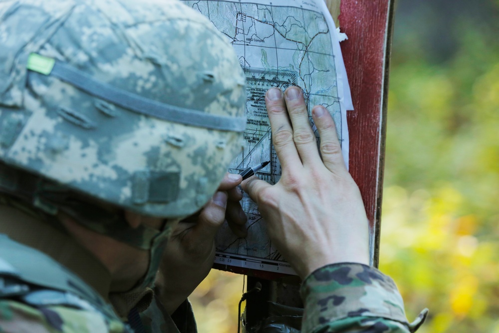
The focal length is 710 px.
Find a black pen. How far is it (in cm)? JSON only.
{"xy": [253, 170], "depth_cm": 74.4}
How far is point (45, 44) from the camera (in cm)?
54.0
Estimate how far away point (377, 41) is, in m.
0.696
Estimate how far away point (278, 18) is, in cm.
71.8
